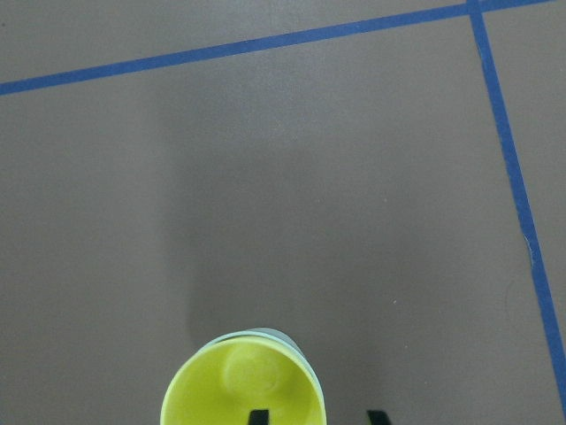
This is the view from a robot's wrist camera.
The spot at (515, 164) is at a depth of 30 cm.
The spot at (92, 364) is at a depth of 30 cm.
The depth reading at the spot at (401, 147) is 31 cm.
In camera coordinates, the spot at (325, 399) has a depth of 29 cm.
